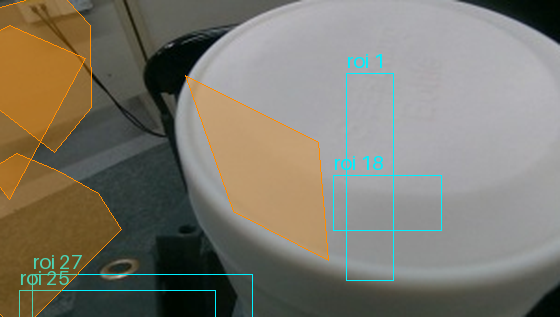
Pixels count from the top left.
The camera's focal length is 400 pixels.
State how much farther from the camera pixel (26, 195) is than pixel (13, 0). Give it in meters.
0.32 meters
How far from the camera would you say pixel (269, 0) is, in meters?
1.53 meters
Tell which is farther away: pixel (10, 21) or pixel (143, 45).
Pixel (143, 45)
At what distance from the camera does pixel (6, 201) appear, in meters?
1.45 meters
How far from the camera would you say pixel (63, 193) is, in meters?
1.47 meters
